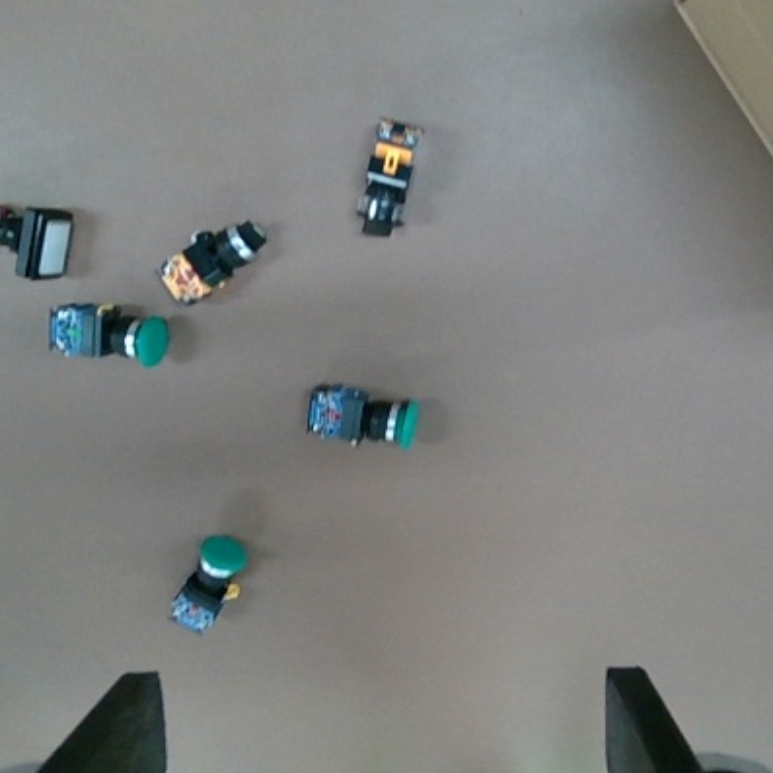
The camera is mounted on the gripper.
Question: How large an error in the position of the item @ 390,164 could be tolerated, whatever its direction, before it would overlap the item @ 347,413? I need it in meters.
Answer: 0.112

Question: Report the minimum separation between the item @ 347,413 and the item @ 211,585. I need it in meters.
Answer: 0.120

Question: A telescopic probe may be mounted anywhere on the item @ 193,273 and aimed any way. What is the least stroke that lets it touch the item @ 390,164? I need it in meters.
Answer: 0.067

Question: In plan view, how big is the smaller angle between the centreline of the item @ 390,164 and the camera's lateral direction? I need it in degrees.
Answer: 74

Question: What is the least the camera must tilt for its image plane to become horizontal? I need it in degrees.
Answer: 16

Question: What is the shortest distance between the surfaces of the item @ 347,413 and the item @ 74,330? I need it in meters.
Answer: 0.114

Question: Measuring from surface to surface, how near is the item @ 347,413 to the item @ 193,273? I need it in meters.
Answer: 0.100

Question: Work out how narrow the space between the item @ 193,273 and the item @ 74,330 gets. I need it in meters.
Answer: 0.024

